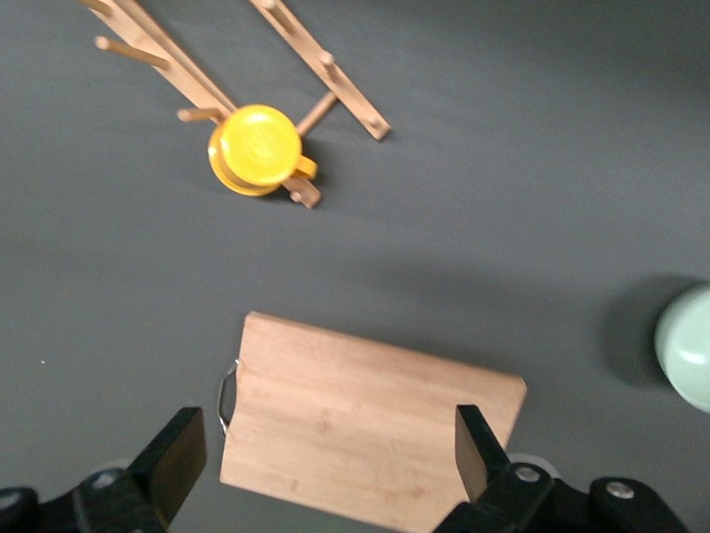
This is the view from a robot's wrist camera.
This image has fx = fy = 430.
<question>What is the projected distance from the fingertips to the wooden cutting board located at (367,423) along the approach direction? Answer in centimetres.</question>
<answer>around 33.8 centimetres</answer>
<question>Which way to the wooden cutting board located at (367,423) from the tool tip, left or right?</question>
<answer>right</answer>
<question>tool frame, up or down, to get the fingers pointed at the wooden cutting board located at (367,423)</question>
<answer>down</answer>
